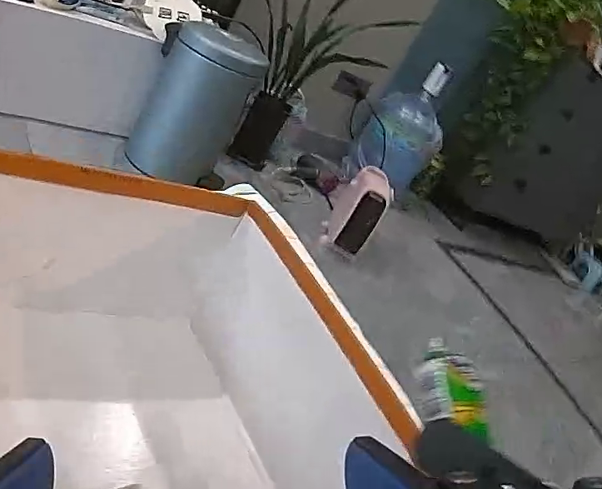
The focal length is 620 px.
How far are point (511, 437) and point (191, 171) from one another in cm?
110.3

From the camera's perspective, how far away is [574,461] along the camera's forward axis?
1634mm

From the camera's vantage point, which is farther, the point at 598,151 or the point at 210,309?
the point at 598,151

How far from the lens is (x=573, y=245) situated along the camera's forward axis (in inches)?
141.21

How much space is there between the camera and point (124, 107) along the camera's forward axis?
1.634 m

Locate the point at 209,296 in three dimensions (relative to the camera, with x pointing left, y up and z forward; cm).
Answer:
(6.7, -3.8, 45.5)

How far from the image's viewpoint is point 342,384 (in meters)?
0.351

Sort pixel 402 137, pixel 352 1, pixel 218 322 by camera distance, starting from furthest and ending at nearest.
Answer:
pixel 402 137 → pixel 352 1 → pixel 218 322

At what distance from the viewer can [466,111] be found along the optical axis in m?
2.700

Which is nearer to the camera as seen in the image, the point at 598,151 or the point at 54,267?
the point at 54,267

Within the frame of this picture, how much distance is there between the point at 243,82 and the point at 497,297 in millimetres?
1354

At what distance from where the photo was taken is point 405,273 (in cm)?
200.4

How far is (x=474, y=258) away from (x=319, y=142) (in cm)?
80.2

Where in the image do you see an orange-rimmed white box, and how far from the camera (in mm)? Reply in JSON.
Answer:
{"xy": [111, 327], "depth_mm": 422}

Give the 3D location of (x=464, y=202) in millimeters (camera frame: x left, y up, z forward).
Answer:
(-746, 195, 2780)

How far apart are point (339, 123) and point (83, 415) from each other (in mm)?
2231

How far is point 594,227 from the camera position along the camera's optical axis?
397.6cm

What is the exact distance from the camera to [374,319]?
162.5 centimetres
